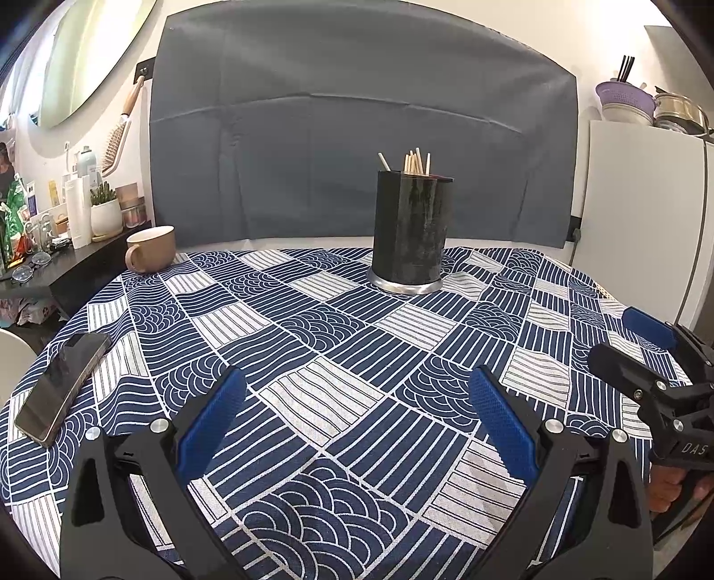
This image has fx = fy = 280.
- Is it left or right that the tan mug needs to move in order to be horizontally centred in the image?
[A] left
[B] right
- [B]
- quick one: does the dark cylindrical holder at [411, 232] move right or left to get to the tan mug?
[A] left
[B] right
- [A]
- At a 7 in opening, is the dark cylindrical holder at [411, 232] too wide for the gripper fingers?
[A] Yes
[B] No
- [B]
